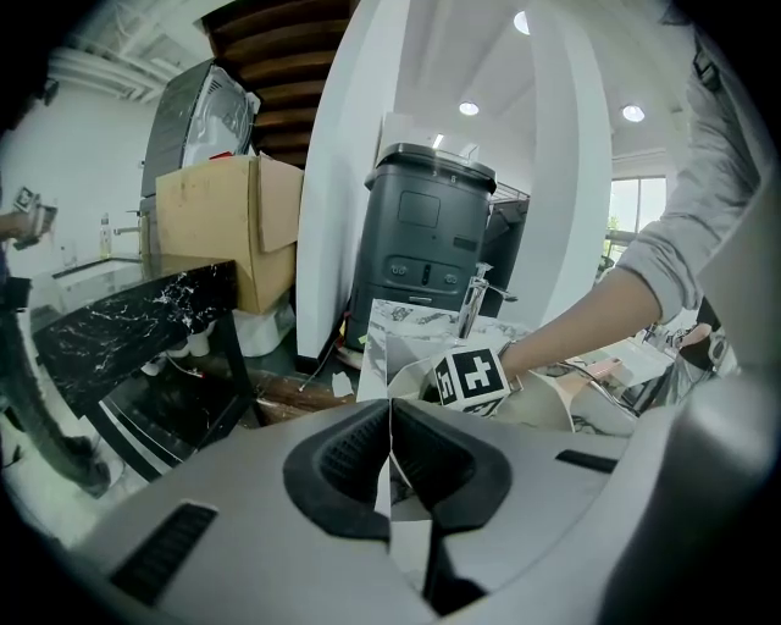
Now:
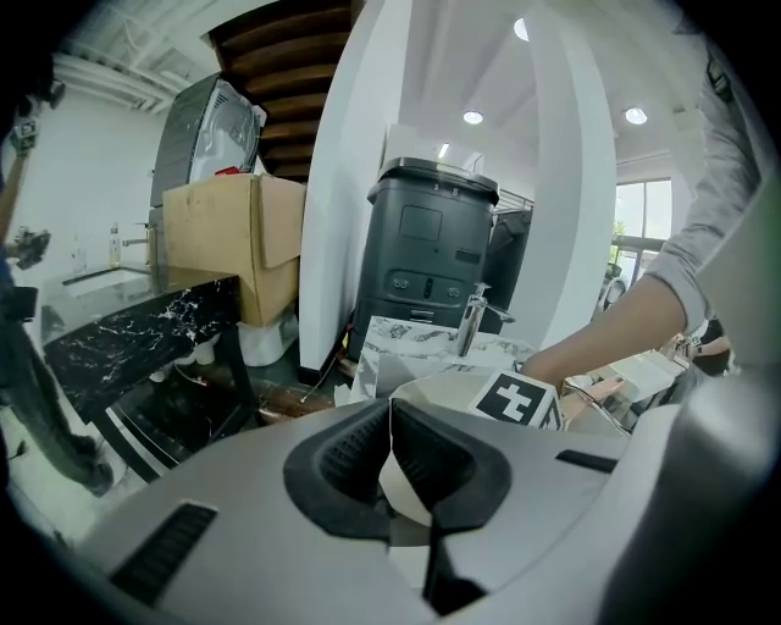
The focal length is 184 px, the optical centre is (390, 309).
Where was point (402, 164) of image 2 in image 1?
[400, 150]
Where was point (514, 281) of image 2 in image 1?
[510, 268]
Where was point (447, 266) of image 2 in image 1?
[444, 253]
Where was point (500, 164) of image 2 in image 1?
[497, 154]
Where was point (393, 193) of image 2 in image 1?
[391, 179]
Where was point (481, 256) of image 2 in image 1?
[478, 244]
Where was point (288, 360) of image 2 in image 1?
[285, 349]
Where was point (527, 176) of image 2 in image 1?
[522, 168]
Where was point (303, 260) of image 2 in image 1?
[300, 247]
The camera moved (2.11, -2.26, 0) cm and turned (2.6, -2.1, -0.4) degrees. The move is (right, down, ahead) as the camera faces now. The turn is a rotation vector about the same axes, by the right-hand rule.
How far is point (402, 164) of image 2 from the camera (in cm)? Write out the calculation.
Same point in image 1: (400, 150)
Lens distortion: too large to triangulate
Depth by eye ~ 58.8 cm
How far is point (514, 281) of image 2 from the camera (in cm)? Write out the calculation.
Same point in image 1: (510, 268)
Lens distortion: too large to triangulate
Depth by eye ~ 89.6 cm
